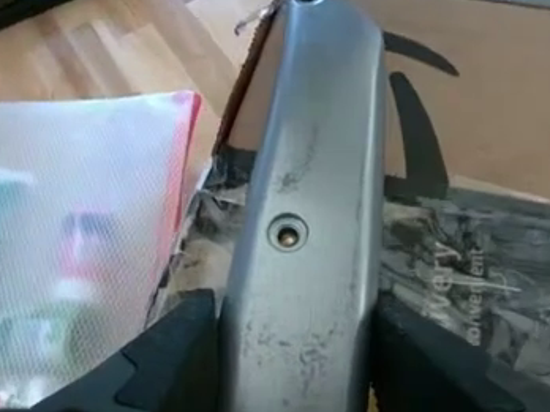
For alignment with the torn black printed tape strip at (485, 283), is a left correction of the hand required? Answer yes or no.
No.
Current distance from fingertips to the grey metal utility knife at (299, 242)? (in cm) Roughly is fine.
2
